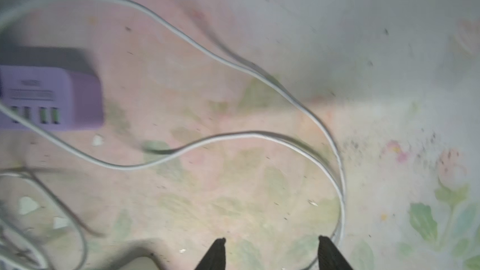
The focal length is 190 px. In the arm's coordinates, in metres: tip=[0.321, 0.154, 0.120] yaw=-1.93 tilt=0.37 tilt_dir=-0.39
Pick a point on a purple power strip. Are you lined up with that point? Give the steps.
Purple power strip: pixel (55, 96)
Spot straight below the gripper: (266, 178)
Error right in the image ≈ -0.178 m
Error up in the image ≈ 0.075 m
Image right, in the arm's axes = (cos(yaw), sin(yaw)) = (cos(-1.93), sin(-1.93)) = (-0.352, -0.936)
Image up, in the arm's axes = (-sin(yaw), cos(yaw)) = (0.936, -0.352)
Move = error right × image right + error up × image up = -0.178 × (-0.352, -0.936) + 0.075 × (0.936, -0.352) = (0.133, 0.140) m
New position = tip + move = (0.321, 0.154) + (0.133, 0.140) = (0.454, 0.294) m
Length of the move = √(0.133² + 0.140²) = 0.193 m
Lined up (within 0.02 m)? 0.193 ≥ 0.02, so no
